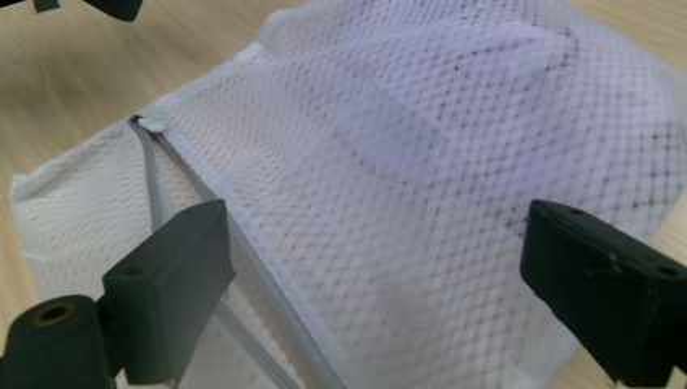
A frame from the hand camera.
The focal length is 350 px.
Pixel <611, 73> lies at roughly 17.3 cm from the camera.
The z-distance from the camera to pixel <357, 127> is 21.0 cm.
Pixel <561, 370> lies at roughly 15.7 cm from the camera.
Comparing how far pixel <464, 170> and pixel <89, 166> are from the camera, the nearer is pixel <464, 170>.
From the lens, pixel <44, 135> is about 24.8 cm away.
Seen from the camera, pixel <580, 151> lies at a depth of 16.0 cm.
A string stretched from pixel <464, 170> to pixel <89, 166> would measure 22.9 cm.
